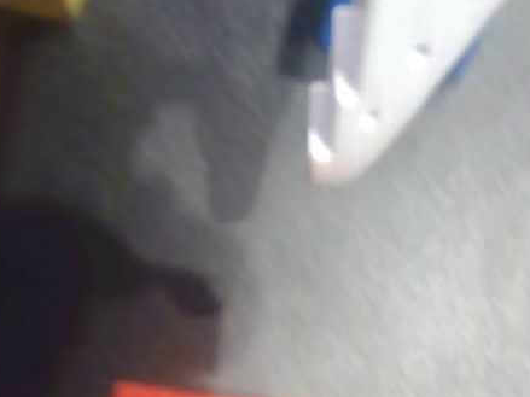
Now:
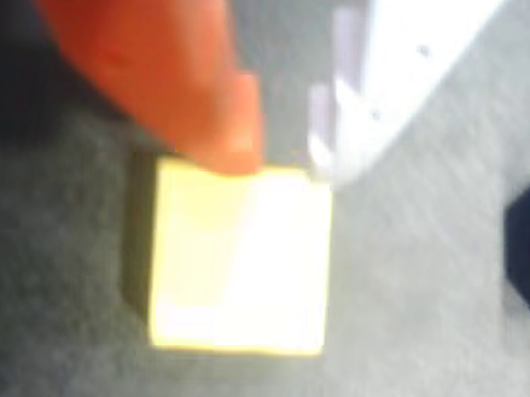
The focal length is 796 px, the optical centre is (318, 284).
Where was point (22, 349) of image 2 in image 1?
out of view
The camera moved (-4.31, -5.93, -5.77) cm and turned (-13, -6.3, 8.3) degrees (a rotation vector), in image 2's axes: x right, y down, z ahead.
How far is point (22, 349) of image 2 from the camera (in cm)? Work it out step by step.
In image 1: out of view, so can't triangulate
Depth ~ 12.6 cm
